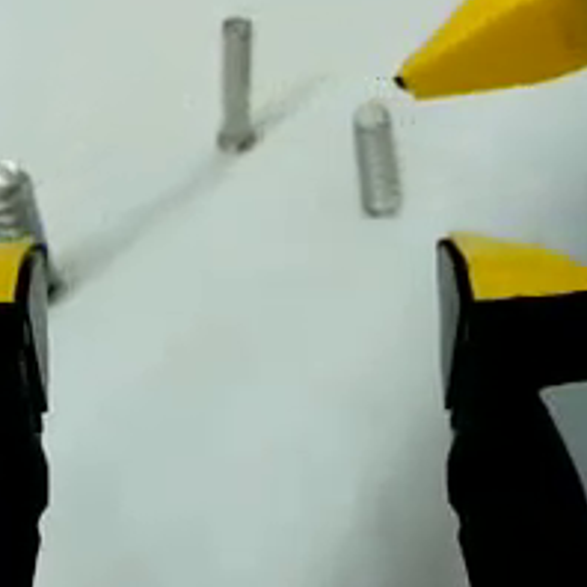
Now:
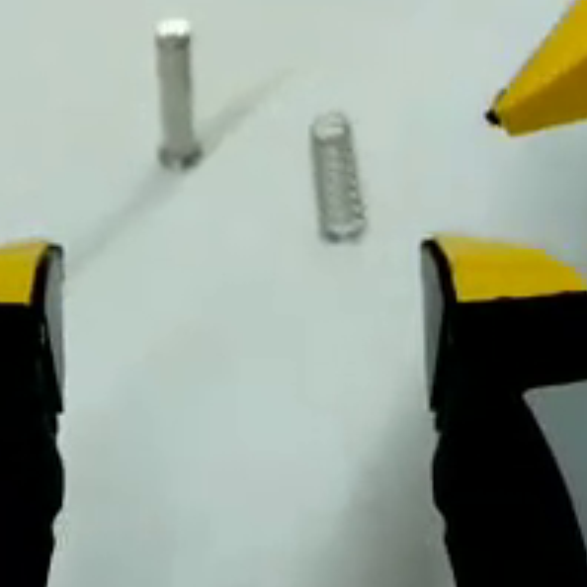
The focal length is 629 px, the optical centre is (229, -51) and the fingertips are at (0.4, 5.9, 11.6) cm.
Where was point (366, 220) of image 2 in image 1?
[403, 201]
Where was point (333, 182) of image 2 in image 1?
[374, 166]
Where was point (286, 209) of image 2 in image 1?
[330, 190]
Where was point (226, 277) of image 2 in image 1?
[276, 248]
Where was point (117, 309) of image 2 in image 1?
[167, 287]
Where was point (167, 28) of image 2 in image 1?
[231, 18]
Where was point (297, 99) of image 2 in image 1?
[343, 89]
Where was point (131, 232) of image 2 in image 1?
[184, 213]
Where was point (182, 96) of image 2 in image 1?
[240, 84]
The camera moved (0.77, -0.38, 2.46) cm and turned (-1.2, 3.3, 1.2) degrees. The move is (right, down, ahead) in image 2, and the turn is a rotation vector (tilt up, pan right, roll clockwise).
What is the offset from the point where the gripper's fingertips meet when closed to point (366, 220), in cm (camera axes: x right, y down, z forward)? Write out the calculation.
Match in image 1: (403, 201)
Lens distortion: significant, but it mostly cancels in the depth
Without the rotation = (403, 201) rotated by (1.2, -3.3, -1.2) degrees = (368, 179)
Parallax in y = 179 - 220 = -41 px
Pixels from centre = 179 - (-51) = 230 px
Depth = (focal length * move down - pixels from centre * move ahead) / parallax = (629 * (-0.38) - 230 * 2.46) / (-41) = (-239.02 - 565.8) / (-41) = -804.82 / (-41) = 19.6 cm
Right of the camera ~ 4.6 cm
Down from the camera ~ 9.2 cm
From the fingertips = (right, down, depth) - fingertips = (4.6, 9.2, 19.6) - (0.4, 5.9, 11.6) = (4.2, 3.3, 8.0) cm
If I closed now, would that point be between the fingertips? no
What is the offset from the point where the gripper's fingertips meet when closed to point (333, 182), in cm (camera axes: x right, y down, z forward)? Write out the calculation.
Match in image 1: (374, 166)
Lens distortion: significant, but it mostly cancels in the depth
Without the rotation = (374, 166) rotated by (1.2, -3.3, -1.2) degrees = (340, 146)
Parallax in y = 146 - 182 = -36 px
Pixels from centre = 146 - (-51) = 197 px
Depth = (focal length * move down - pixels from centre * move ahead) / parallax = (629 * (-0.38) - 197 * 2.46) / (-36) = (-239.02 - 484.62) / (-36) = -723.64 / (-36) = 20.1 cm
Right of the camera ~ 3.5 cm
Down from the camera ~ 7.9 cm
From the fingertips = (right, down, depth) - fingertips = (3.5, 7.9, 20.1) - (0.4, 5.9, 11.6) = (3.1, 2.0, 8.5) cm
If I closed now, would that point be between the fingertips? no
